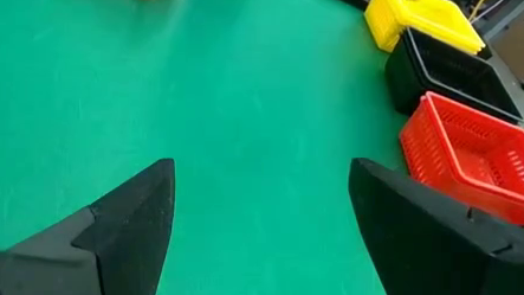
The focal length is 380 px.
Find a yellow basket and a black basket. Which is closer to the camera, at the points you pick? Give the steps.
Yellow basket: at (393, 17), depth ≈ 52.8 cm
Black basket: at (421, 64), depth ≈ 43.8 cm
Comparison: 43.8 < 52.8
Closer to the camera: black basket
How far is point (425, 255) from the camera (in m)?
0.072
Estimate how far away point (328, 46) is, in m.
0.507
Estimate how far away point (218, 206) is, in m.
0.287
